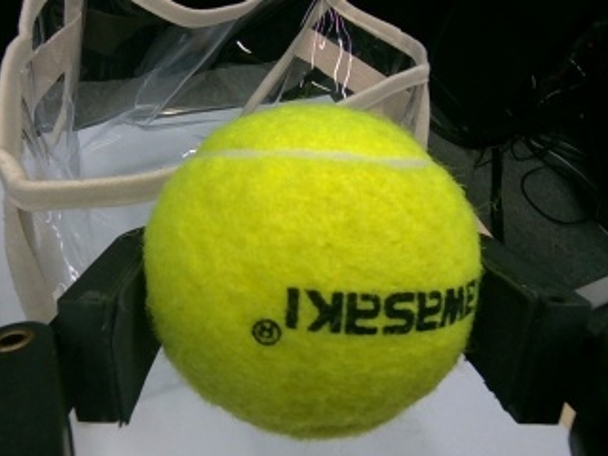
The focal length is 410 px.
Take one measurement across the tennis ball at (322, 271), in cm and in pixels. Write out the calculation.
Real size: about 5.8 cm
Edges: (147, 271), (479, 271)
Size in pixels = 479 - 147 = 332 px
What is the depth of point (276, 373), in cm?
6.4
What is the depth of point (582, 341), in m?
0.07
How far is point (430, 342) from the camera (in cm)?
6.4
